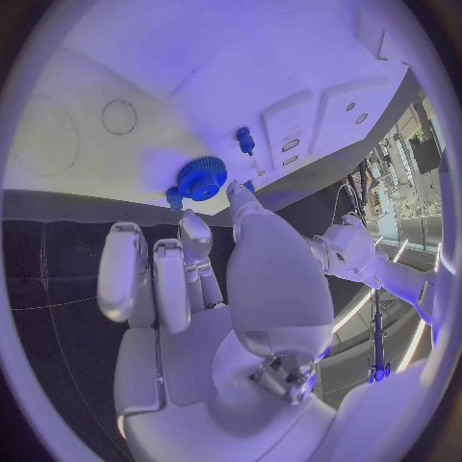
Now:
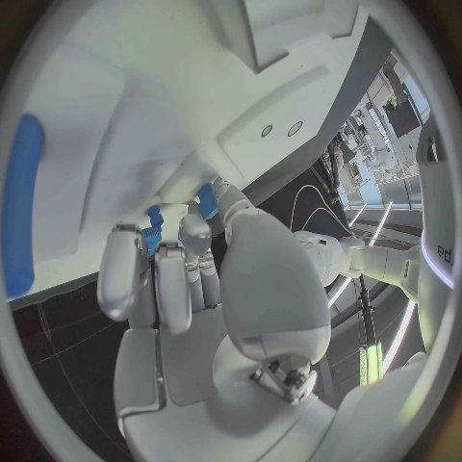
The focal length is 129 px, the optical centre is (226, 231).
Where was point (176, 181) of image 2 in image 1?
[287, 107]
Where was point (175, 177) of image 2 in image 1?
[287, 104]
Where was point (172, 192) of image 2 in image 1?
[278, 118]
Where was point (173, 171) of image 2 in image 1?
[286, 98]
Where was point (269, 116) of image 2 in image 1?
[355, 96]
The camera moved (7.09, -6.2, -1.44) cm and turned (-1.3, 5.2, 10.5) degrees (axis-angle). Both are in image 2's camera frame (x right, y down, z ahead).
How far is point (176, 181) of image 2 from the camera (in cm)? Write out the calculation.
Same point in image 1: (287, 107)
Lens distortion: too large to triangulate
Depth by eye ≈ 10.2 cm
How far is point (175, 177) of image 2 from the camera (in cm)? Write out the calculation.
Same point in image 1: (287, 104)
Lens distortion: too large to triangulate
Depth by eye ≈ 10.1 cm
